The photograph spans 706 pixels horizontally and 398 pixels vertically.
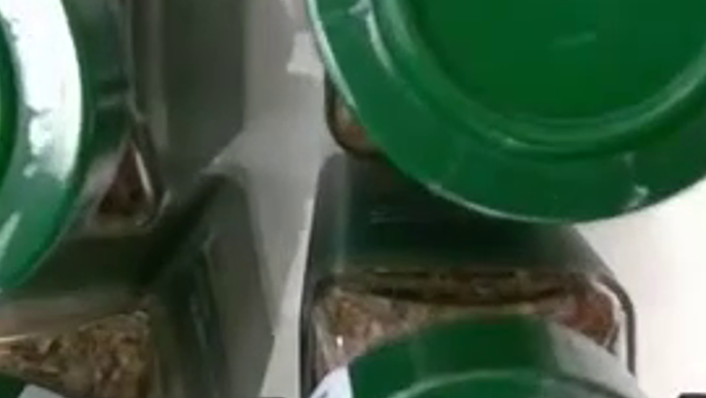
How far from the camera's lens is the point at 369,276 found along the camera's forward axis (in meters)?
0.099

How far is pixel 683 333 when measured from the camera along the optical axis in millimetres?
196

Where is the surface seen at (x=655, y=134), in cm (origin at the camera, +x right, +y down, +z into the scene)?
(2.6, -0.5, 7.3)

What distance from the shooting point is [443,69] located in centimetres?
7.2

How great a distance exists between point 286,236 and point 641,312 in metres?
0.085

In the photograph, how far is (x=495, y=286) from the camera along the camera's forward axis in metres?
0.097

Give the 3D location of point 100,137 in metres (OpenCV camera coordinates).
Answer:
(-0.023, -0.006, 0.081)

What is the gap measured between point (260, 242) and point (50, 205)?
0.113 m

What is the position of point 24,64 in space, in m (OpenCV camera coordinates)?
(-0.029, -0.012, 0.077)

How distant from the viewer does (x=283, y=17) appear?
0.179 metres

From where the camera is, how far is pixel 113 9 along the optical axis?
0.284ft

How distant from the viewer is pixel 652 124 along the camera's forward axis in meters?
0.073

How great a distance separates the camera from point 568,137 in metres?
0.073

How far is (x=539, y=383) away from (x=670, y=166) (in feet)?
0.074

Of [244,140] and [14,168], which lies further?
[244,140]

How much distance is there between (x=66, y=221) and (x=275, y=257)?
11.3cm

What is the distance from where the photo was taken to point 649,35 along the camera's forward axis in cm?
7.2

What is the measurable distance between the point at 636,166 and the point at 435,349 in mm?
25

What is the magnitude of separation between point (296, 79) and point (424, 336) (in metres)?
0.108

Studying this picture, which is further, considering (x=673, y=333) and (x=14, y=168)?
(x=673, y=333)
